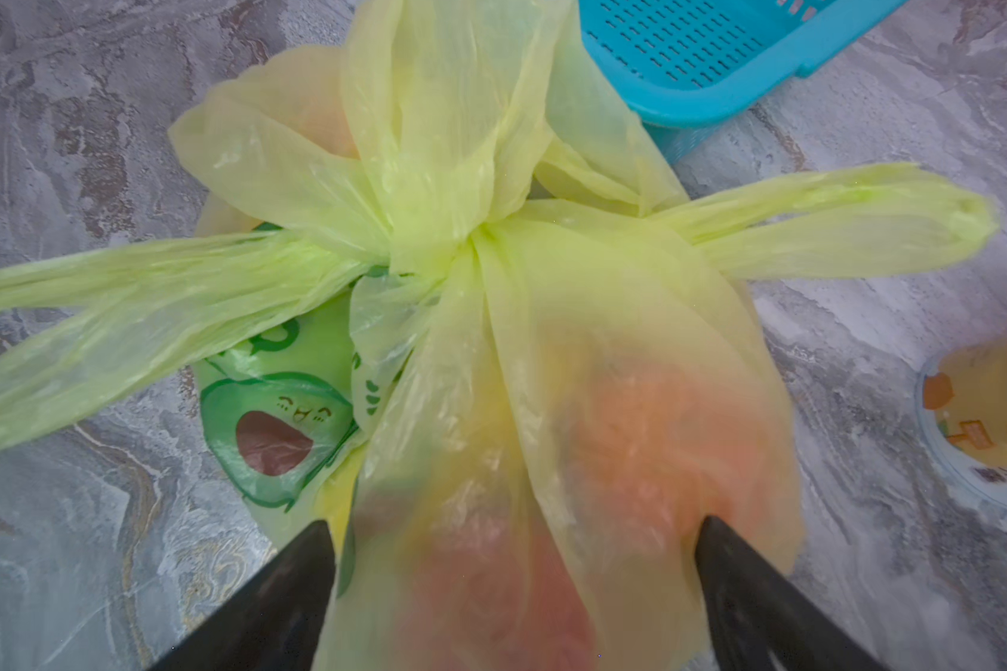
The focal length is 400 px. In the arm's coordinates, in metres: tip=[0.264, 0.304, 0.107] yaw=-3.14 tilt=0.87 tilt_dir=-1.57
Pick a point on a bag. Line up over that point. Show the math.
Bag: at (574, 296)
Spot straight below the gripper: (507, 540)
Gap right in the picture: about 0.016 m
Gap up in the picture: about 0.051 m
Picture right, in the arm's axes = (cos(yaw), sin(yaw)) = (cos(-3.14), sin(-3.14)) = (-1.000, -0.002)
Picture up, in the arm's axes = (-sin(yaw), cos(yaw)) = (0.002, -1.000)
Move = gap right * picture right + gap up * picture up = 0.016 * (-1.000, -0.002) + 0.051 * (0.002, -1.000) = (-0.016, -0.051) m
Goal = tip + move = (0.264, 0.304) + (-0.016, -0.051) = (0.248, 0.253) m
Length of the move = sqrt((-0.016)^2 + (-0.051)^2) = 0.053 m
Lined up already (within 0.02 m)? 0.053 >= 0.02, so no
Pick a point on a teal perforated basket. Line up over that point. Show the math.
Teal perforated basket: at (697, 33)
Spot straight below the gripper: (507, 540)
Gap right in the picture: about 0.138 m
Gap up in the picture: about 0.295 m
Picture right, in the arm's axes = (cos(yaw), sin(yaw)) = (cos(-3.14), sin(-3.14)) = (-1.000, -0.002)
Picture up, in the arm's axes = (-sin(yaw), cos(yaw)) = (0.002, -1.000)
Move = gap right * picture right + gap up * picture up = 0.138 * (-1.000, -0.002) + 0.295 * (0.002, -1.000) = (-0.137, -0.295) m
Goal = tip + move = (0.264, 0.304) + (-0.137, -0.295) = (0.127, 0.009) m
Length of the move = sqrt((-0.137)^2 + (-0.295)^2) = 0.325 m
Lined up already (within 0.02 m)? 0.325 >= 0.02, so no
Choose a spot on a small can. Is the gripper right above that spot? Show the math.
Small can: at (980, 443)
Spot straight below the gripper: (507, 540)
Gap right in the picture: about 0.207 m
Gap up in the picture: about 0.026 m
Picture right, in the arm's axes = (cos(yaw), sin(yaw)) = (cos(-3.14), sin(-3.14)) = (-1.000, -0.002)
Picture up, in the arm's axes = (-sin(yaw), cos(yaw)) = (0.002, -1.000)
Move = gap right * picture right + gap up * picture up = 0.207 * (-1.000, -0.002) + 0.026 * (0.002, -1.000) = (-0.207, -0.026) m
Goal = tip + move = (0.264, 0.304) + (-0.207, -0.026) = (0.057, 0.278) m
Length of the move = sqrt((-0.207)^2 + (-0.026)^2) = 0.209 m
Lined up (within 0.02 m)? 0.209 >= 0.02, so no
